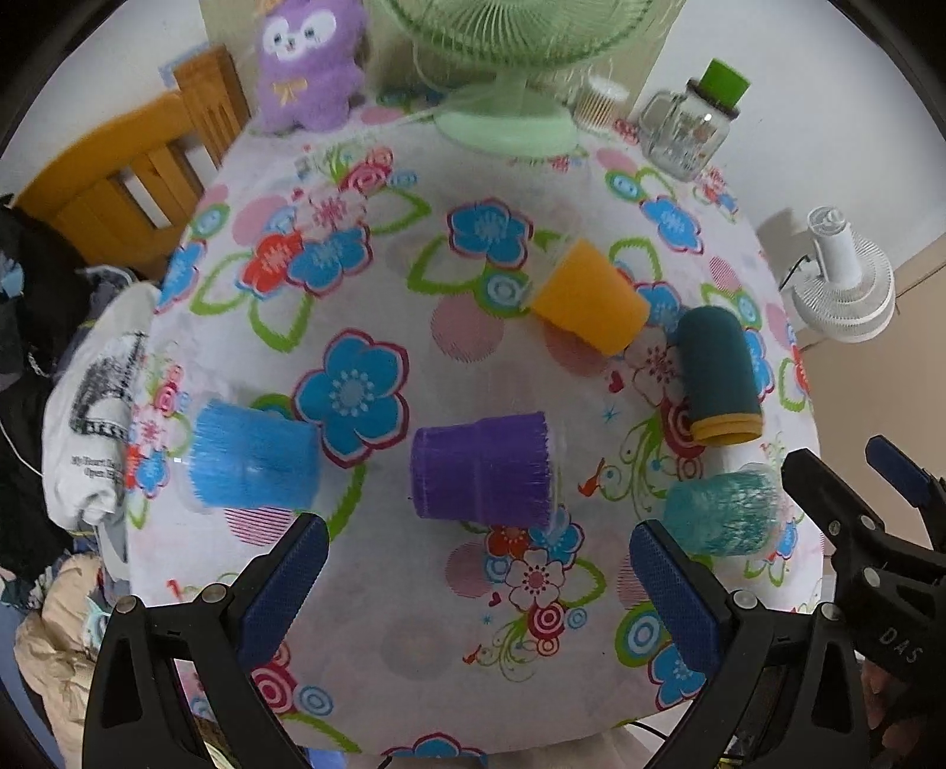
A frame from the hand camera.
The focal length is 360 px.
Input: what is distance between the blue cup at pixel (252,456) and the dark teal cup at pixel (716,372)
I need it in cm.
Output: It comes to 31.3 centimeters.
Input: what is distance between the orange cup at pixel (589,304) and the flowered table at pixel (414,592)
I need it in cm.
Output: It comes to 21.9 centimeters.
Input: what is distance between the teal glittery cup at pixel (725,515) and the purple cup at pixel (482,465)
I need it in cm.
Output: It comes to 16.8 centimeters.
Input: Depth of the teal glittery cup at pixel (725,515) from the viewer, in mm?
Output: 193 millimeters or so.
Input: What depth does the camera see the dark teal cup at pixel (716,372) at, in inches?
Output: Depth: 9.1 inches.
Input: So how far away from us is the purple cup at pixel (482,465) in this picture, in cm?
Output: Looks like 17.9 centimeters.
